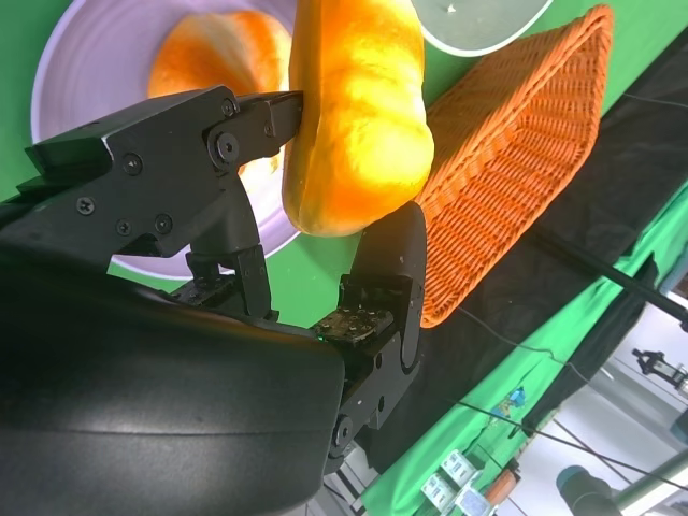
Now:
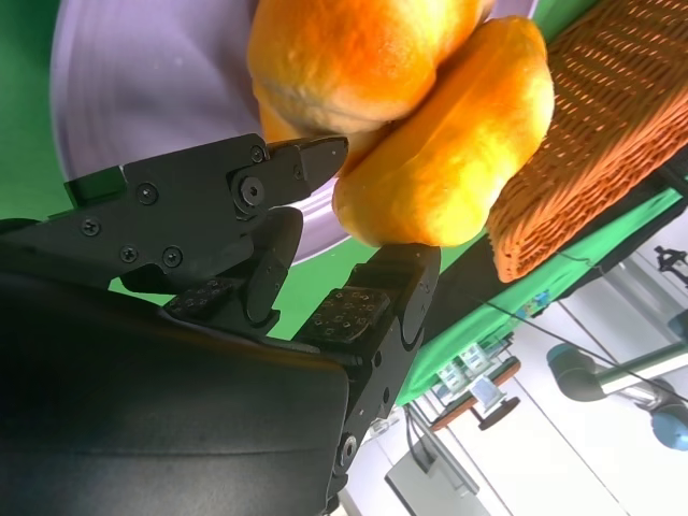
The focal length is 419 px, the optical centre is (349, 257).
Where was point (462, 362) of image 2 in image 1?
[446, 473]
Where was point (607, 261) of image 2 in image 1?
[582, 362]
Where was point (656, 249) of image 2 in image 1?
[633, 353]
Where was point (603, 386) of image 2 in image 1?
[622, 511]
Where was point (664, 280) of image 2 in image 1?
[652, 384]
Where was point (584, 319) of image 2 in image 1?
[591, 442]
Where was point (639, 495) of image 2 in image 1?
out of view
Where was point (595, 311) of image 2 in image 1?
[599, 431]
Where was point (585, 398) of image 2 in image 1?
out of view
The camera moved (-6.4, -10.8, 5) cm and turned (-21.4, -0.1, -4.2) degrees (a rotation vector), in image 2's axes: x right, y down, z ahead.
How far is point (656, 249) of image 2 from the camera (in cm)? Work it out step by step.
Match in image 1: (633, 353)
Lens distortion: small
Without the rotation = (633, 353) rotated by (21.4, 0.1, 4.2) degrees = (626, 215)
Disparity in y = 215 - 249 = -34 px
Pixels from centre = 215 - 257 = -42 px
Depth = (focal length * move down - pixels from centre * move ahead) / disparity = (419 * (-10.8) - (-42) * 5) / (-34) = (-4525.2 - (-210)) / (-34) = -4315.2 / (-34) = 126.9 cm
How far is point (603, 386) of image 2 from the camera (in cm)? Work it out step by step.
Match in image 1: (622, 511)
Lens distortion: small
Without the rotation = (622, 511) rotated by (21.4, 0.1, 4.2) degrees = (574, 346)
Disparity in y = 346 - 386 = -40 px
Pixels from centre = 346 - 257 = 89 px
Depth = (focal length * move down - pixels from centre * move ahead) / disparity = (419 * (-10.8) - 89 * 5) / (-40) = (-4525.2 - 445) / (-40) = -4970.2 / (-40) = 124.3 cm
